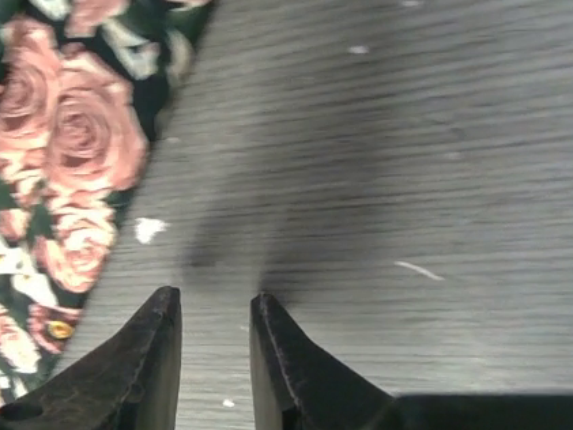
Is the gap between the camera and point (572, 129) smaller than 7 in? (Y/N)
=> Y
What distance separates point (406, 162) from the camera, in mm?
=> Approximately 120 mm.
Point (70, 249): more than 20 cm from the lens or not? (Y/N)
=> N
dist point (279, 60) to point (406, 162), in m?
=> Looks like 0.032 m.
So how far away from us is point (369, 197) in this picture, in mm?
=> The depth is 126 mm.
